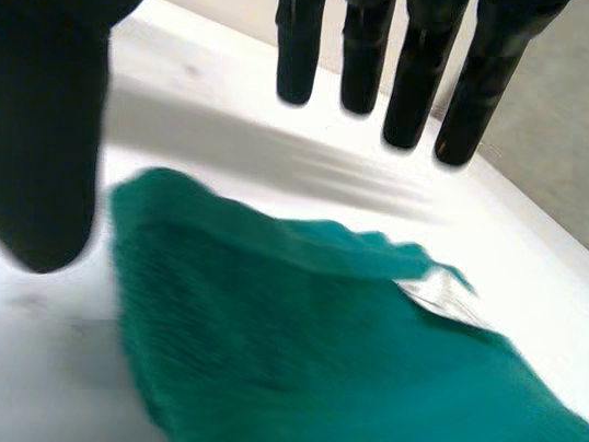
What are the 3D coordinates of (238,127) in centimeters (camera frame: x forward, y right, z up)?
(35.8, -4.7, 7.7)

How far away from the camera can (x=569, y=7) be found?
0.693 metres

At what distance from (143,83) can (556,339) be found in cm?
38.7

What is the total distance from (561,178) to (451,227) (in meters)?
0.354

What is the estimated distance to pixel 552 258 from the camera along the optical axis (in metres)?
0.499

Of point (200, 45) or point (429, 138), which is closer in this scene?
point (200, 45)

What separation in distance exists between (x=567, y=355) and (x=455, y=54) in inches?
24.34

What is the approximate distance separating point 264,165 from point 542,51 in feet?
2.059

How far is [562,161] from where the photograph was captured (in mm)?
665

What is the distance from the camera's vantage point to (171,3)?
1.802ft

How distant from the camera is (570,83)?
67.2cm

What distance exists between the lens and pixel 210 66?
0.436 meters

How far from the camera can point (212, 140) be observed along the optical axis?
31.9cm

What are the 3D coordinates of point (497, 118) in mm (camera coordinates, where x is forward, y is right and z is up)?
(765, 358, 181)

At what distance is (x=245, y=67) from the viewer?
492mm

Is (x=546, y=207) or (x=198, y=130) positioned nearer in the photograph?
(x=198, y=130)

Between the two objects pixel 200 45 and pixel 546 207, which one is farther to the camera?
pixel 546 207

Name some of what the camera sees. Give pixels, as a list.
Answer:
- white label [440, 291]
- towel [325, 375]
